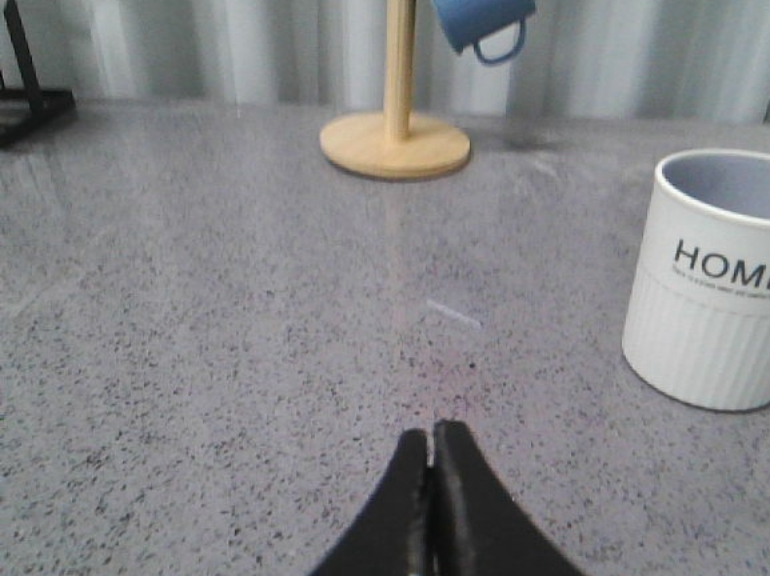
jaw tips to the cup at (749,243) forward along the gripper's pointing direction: 146 millimeters
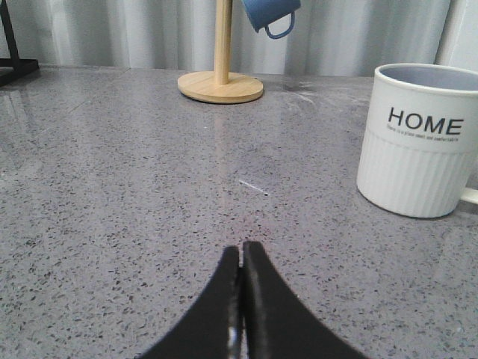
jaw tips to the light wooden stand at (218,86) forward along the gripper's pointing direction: 440 millimeters
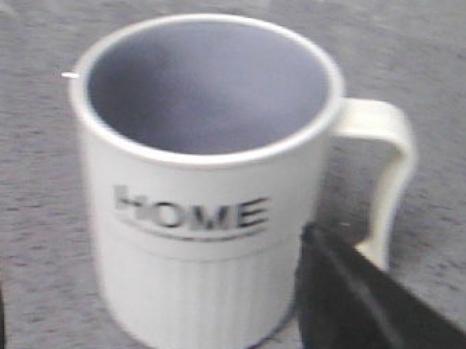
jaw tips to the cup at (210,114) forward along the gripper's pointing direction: 148 millimeters
